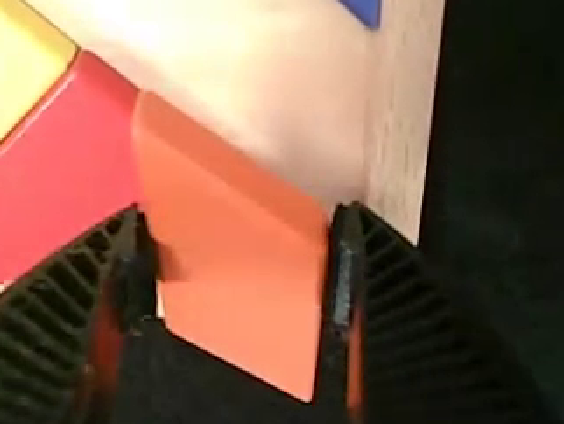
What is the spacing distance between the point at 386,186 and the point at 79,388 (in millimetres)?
79

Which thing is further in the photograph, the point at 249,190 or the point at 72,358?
the point at 249,190

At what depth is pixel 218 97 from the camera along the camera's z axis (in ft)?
0.472

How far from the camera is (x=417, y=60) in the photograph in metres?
0.139

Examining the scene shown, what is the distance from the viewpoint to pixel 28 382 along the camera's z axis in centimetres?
9.2

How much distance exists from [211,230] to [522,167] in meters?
0.063

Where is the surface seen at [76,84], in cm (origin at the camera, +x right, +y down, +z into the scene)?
(-3.6, -2.2, 13.6)

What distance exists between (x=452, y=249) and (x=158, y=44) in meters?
0.074

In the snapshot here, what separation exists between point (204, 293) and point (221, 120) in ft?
0.104

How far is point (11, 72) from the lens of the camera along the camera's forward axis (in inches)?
5.34

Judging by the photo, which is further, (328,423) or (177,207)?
(328,423)

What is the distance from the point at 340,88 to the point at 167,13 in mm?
34

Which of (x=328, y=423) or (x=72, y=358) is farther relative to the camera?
(x=328, y=423)

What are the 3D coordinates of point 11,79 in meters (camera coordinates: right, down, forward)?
(-0.048, -0.023, 0.136)

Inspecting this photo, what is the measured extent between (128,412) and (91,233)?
0.087m

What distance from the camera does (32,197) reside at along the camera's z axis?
0.493 feet

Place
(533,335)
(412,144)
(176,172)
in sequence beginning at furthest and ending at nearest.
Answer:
(533,335)
(412,144)
(176,172)

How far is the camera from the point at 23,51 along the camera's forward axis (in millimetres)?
133

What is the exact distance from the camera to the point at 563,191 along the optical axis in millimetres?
159

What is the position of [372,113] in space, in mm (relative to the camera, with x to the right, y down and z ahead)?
(16, -18, 146)

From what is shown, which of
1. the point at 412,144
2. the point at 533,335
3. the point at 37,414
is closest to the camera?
the point at 37,414

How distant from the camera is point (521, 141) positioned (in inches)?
5.97

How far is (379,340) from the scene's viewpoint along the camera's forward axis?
0.338 feet
